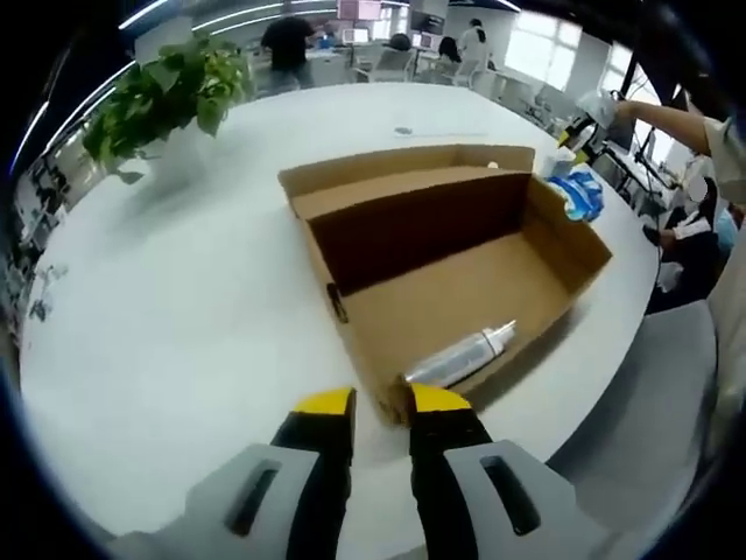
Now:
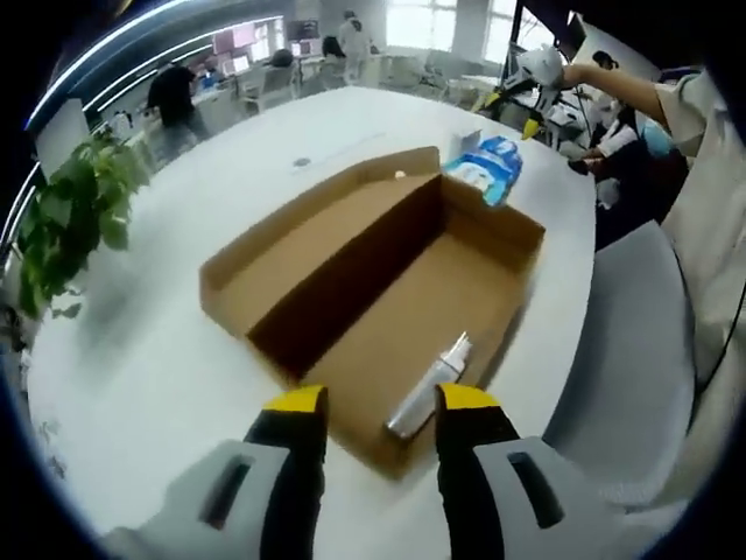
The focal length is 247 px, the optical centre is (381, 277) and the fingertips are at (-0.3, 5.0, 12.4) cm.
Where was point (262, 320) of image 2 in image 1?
[328, 214]
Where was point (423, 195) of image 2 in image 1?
[510, 189]
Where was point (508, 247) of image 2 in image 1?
[572, 263]
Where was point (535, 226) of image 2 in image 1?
[604, 249]
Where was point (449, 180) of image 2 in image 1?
[537, 181]
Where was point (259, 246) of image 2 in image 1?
[345, 177]
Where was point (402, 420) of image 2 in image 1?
[422, 377]
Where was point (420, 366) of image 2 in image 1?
[459, 336]
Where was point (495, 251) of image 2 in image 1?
[557, 265]
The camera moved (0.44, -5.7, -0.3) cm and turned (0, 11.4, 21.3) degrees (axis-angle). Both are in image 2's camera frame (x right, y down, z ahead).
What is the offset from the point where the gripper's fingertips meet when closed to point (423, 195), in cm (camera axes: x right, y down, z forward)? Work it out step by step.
Match in image 1: (510, 189)
Lens distortion: too large to triangulate
Depth by eye ≈ 28.3 cm
Right of the camera ≈ 5.0 cm
Down from the camera ≈ -9.9 cm
Offset = (right, down, depth) − fingertips = (5.0, -9.9, 28.3) − (-0.3, 5.0, 12.4) = (5.3, -14.9, 15.9) cm
Would closing now pinch that exact spot? no
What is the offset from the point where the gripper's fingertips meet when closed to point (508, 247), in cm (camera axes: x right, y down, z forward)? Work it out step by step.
Match in image 1: (572, 263)
Lens distortion: too large to triangulate
Depth by eye ≈ 29.3 cm
Right of the camera ≈ 16.7 cm
Down from the camera ≈ -3.9 cm
Offset = (right, down, depth) − fingertips = (16.7, -3.9, 29.3) − (-0.3, 5.0, 12.4) = (17.0, -8.9, 16.9) cm
Would closing now pinch that exact spot? no
